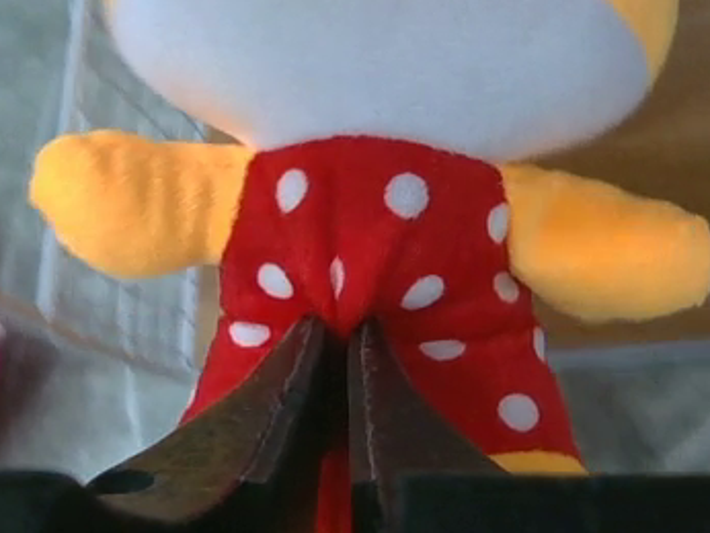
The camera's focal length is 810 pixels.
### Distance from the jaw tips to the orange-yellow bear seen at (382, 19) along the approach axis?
3.4 cm

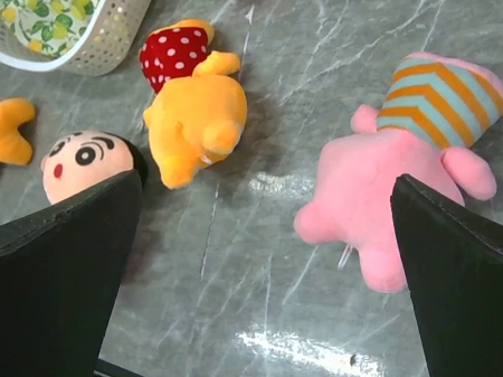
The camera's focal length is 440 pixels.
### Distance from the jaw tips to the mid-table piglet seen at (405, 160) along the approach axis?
10.9 cm

